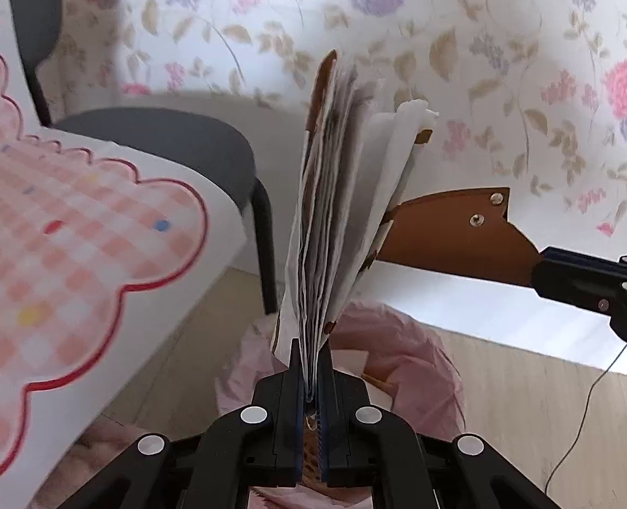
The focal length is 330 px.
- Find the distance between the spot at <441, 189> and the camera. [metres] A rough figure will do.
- 0.54m.
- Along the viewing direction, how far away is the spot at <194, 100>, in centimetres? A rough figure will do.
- 53cm.
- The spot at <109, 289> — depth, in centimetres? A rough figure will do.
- 15cm.
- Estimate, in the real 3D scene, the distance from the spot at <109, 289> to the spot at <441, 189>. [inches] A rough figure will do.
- 21in.
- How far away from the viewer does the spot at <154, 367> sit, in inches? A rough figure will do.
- 23in.
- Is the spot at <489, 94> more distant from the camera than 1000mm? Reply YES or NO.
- NO.
